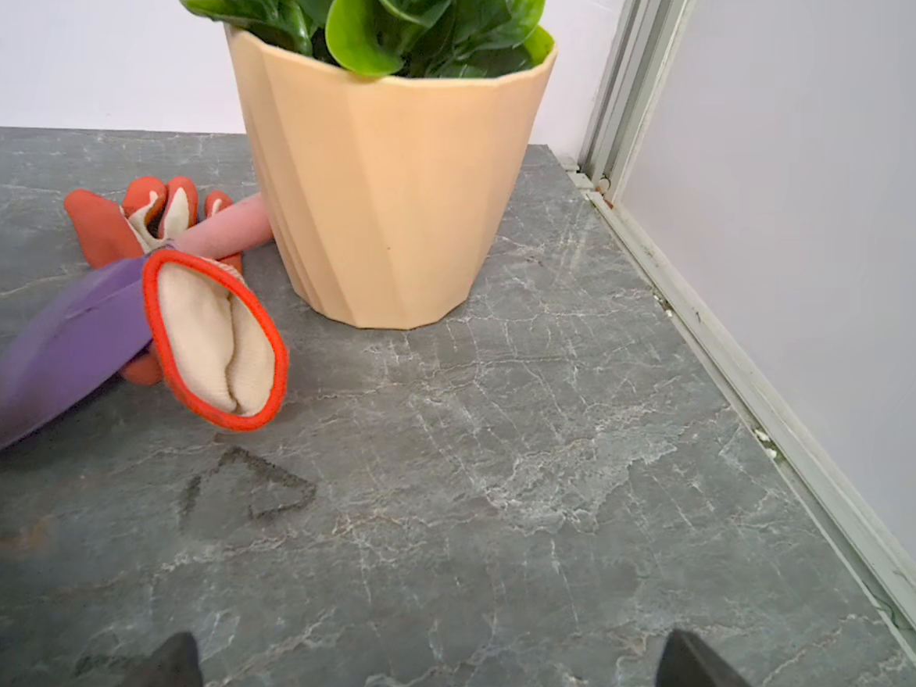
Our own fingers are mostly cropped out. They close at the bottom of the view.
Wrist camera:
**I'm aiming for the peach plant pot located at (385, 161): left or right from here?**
That's left.

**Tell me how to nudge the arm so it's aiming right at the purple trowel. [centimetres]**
Approximately 14.1 cm to the left and 0.4 cm up.

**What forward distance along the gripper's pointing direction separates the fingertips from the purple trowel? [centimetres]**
Around 13.5 cm forward.

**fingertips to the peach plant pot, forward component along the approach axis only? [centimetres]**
14.1 cm forward.

